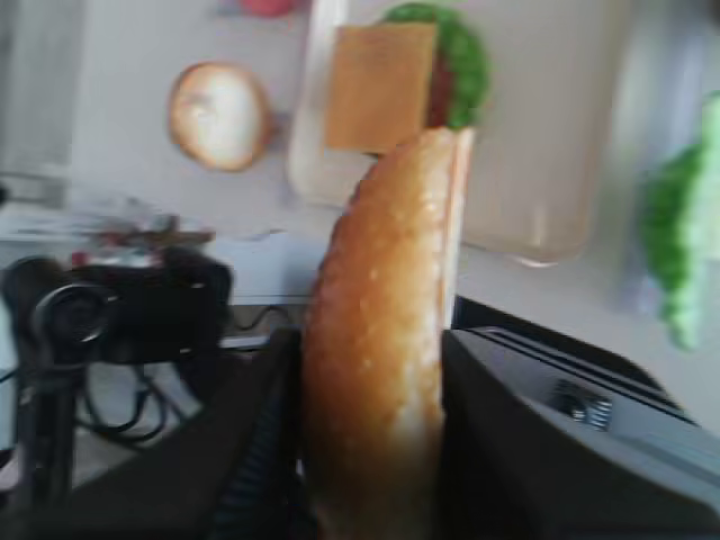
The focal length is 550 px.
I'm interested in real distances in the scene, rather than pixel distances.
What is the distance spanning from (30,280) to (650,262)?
469mm

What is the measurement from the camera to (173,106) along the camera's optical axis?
1.465ft

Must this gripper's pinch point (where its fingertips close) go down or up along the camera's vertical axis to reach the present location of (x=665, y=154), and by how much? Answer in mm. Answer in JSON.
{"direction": "up", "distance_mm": 80}

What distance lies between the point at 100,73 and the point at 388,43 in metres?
0.492

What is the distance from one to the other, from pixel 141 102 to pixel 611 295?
0.557 meters

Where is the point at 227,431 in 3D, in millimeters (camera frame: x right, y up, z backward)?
(-20, -27, -82)

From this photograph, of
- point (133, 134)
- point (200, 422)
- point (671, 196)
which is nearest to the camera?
point (200, 422)

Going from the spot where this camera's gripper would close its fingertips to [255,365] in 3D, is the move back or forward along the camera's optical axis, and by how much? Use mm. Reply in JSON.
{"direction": "back", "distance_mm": 24}

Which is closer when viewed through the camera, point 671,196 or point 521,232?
point 671,196

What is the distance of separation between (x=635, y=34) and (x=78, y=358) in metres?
0.471

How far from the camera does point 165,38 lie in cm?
61.9

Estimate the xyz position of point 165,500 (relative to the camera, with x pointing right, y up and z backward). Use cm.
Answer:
(-2.3, -2.9, -6.6)

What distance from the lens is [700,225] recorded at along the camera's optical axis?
0.877 feet

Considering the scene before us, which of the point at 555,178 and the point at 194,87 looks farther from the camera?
the point at 194,87

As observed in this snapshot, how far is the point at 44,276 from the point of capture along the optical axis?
0.470m

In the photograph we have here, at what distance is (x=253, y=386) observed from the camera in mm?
94

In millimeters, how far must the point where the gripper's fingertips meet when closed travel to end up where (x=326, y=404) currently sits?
36

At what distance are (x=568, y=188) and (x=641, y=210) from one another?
1.72 inches

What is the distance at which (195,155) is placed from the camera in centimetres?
46.3

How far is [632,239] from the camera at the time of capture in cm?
32.0

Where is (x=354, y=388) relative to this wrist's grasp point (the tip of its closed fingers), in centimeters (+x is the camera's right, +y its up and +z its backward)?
(-0.1, 0.5, 3.9)

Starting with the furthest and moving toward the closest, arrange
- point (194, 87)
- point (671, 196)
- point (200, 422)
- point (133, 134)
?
point (133, 134) > point (194, 87) > point (671, 196) > point (200, 422)

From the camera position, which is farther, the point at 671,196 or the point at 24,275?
the point at 24,275

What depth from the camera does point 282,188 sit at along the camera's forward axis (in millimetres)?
495

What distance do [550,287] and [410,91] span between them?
0.510 feet

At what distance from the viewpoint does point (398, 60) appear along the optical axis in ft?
1.213

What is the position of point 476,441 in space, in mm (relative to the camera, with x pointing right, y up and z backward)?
(17, -28, -82)
